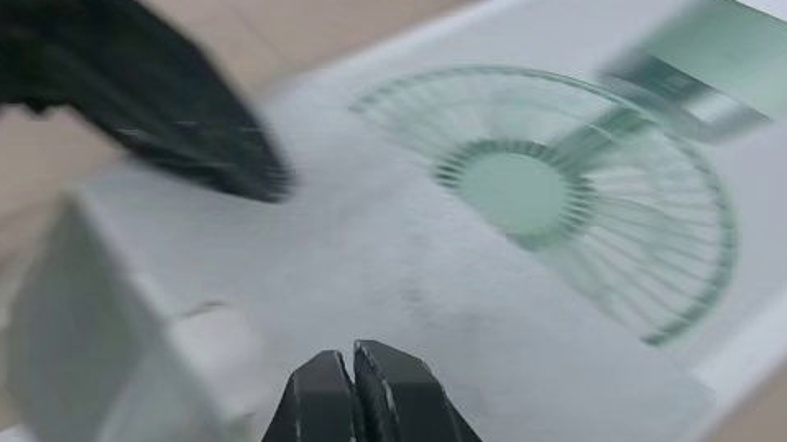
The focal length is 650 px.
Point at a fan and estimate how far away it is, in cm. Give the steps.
Position in the image: (589, 183)
Opposite edges: (443, 70), (724, 286)
Apparent size = sqrt((724 - 443)^2 + (286 - 70)^2) = 354 px
Actual size ≈ 9.6 cm
Distance = focal length * actual size / apparent size = 650 * 9.6 / 354 = 17.6 cm
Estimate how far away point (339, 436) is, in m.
0.07
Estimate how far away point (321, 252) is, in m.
0.15
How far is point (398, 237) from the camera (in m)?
0.15
